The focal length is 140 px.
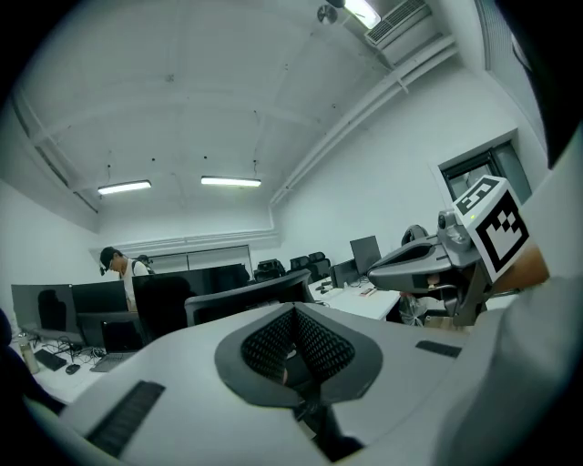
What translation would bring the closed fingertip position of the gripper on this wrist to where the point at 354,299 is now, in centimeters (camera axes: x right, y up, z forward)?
(51.0, -49.3, 89.3)

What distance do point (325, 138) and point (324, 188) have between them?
1003 millimetres

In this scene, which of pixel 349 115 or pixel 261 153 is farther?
pixel 261 153

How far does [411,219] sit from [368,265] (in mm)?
904

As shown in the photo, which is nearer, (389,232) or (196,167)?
(389,232)

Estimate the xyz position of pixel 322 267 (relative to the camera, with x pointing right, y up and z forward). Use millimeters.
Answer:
(555, -616, 2424)

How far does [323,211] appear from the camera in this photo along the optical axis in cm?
284.2

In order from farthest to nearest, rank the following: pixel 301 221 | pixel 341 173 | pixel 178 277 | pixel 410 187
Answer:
1. pixel 301 221
2. pixel 341 173
3. pixel 410 187
4. pixel 178 277

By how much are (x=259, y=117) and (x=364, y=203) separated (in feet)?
7.620

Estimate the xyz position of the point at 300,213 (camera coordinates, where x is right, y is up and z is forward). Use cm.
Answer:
(22.5, 51.5, 351.3)

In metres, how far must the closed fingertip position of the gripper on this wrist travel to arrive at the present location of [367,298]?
1.122

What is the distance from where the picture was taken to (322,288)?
1.539 meters

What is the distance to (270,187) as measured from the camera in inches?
164.21

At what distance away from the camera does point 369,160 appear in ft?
6.185

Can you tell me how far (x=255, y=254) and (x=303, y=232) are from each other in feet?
5.648

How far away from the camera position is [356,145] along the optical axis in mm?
2013

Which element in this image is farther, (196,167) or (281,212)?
(281,212)

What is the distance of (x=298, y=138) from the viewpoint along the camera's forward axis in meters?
2.578

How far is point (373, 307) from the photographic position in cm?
79.9

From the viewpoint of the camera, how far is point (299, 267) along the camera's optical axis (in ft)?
6.947

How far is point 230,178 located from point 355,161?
2407 millimetres

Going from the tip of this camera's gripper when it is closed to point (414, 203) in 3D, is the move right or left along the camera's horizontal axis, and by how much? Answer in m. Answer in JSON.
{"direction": "right", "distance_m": 1.606}

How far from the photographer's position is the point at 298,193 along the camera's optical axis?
137.86 inches

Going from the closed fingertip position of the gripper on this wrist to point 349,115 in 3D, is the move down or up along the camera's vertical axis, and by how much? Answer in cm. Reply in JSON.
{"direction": "up", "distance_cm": 180.2}

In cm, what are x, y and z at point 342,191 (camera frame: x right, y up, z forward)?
(95.1, 77.2, 239.2)

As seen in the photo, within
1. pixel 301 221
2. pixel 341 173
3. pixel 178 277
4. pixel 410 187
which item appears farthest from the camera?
pixel 301 221

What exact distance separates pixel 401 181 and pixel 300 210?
235.3 cm
